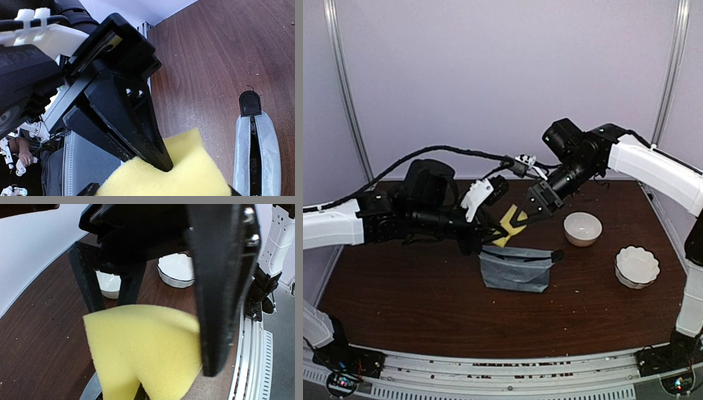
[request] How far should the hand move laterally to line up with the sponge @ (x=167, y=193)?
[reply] right by 0.5 centimetres
